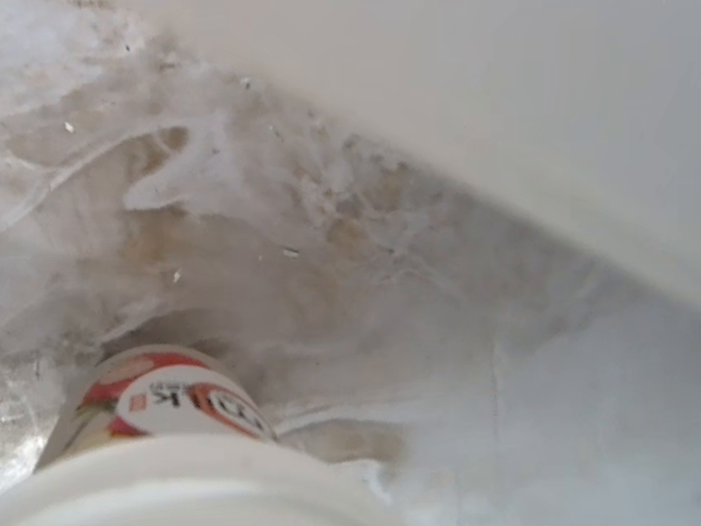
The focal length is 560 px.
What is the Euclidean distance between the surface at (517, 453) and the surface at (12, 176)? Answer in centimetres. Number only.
14.8
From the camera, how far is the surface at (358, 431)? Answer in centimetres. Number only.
15.4
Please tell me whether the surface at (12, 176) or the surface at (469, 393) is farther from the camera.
surface at (469, 393)
